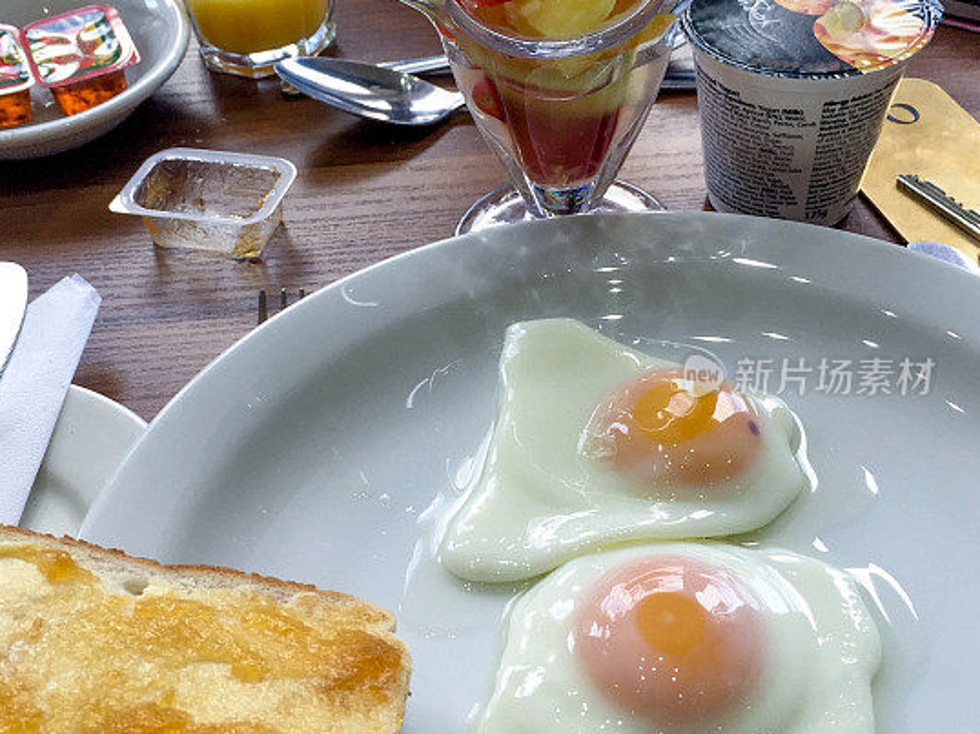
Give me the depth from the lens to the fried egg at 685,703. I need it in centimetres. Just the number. 42.1
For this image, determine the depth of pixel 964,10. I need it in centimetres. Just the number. 59.2
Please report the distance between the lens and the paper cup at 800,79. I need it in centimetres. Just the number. 48.2
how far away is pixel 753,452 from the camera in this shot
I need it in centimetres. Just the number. 46.1
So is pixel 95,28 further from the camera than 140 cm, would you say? no
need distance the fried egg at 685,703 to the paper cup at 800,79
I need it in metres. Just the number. 0.175
